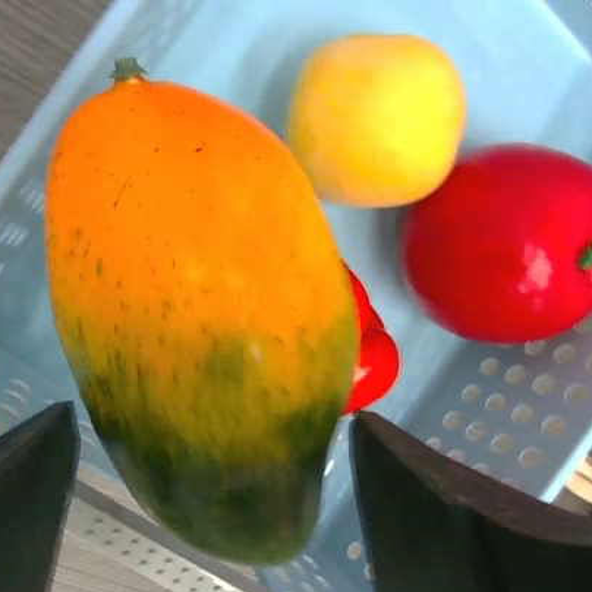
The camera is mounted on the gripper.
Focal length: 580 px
Question: Which direction, right or left, must x grow across the image so that the orange-green mango gets a larger x than the yellow fruit at 377,115?
Answer: Left

Question: To get the orange-green mango sharp after focusing on the round red fruit at 513,242, would the focus have to move closer in?
Answer: Yes

Question: If the round red fruit at 513,242 slides right in the image, does the sideways gap between it and the orange-green mango get smaller?
Answer: No

Question: Relative to the yellow fruit at 377,115, does the gripper go away from or toward it when sliding slightly left in the camera's view?
Answer: Away from

Question: Because of the round red fruit at 513,242, which side of the frame is the safe lane, left or right?
Answer: Left

